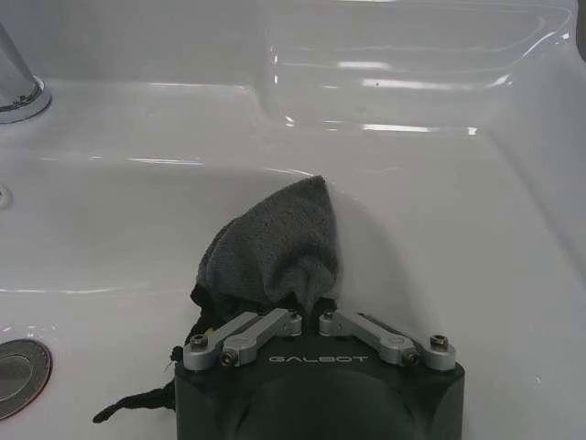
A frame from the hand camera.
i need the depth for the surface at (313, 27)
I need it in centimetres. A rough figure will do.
The surface at (313, 27) sits about 25 centimetres away.
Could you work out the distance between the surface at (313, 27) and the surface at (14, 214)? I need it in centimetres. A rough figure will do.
Estimated: 26 centimetres.
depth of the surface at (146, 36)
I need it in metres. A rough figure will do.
The surface at (146, 36) sits about 0.26 metres away.
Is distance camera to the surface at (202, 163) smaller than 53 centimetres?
Yes
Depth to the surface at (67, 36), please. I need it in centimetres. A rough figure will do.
About 26 centimetres from the camera.
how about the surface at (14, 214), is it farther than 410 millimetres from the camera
No
